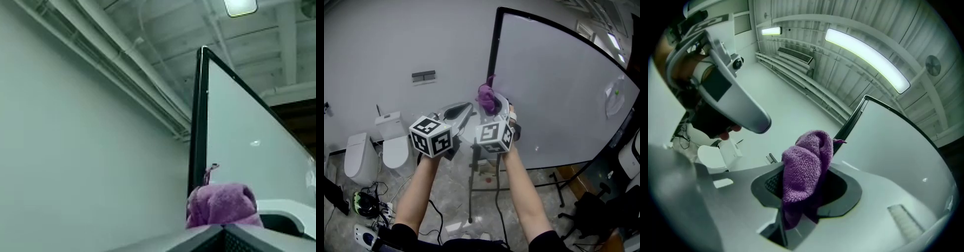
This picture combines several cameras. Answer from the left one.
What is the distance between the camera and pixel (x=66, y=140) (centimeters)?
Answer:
140.0 cm
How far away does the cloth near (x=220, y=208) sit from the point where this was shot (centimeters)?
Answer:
13.6 cm
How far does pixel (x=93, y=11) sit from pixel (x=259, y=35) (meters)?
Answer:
1.331 m
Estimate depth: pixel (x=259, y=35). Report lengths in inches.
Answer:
52.7 in
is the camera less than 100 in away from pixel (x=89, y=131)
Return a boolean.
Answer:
true
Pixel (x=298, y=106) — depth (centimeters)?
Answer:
172.6 cm
